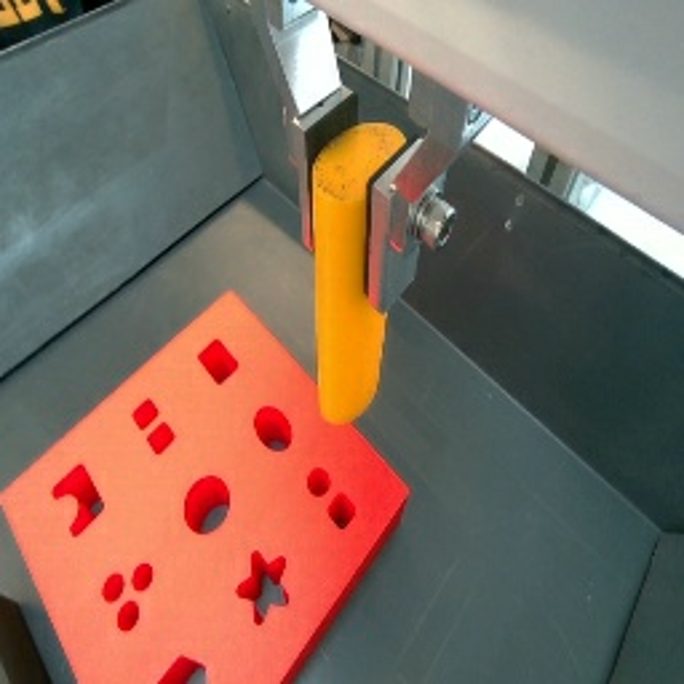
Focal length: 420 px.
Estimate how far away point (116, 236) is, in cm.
47.7
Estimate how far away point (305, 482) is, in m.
0.332
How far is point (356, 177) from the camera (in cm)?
12.3
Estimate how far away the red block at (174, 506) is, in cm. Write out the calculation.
Physical size ≈ 23.0 cm
Edges: (92, 415), (306, 653)
Size in pixels = √((306 − 92)² + (653 − 415)²) = 320 px
Distance = focal length × physical size / size in pixels = 420 × 23.0 / 320 = 30.2 cm
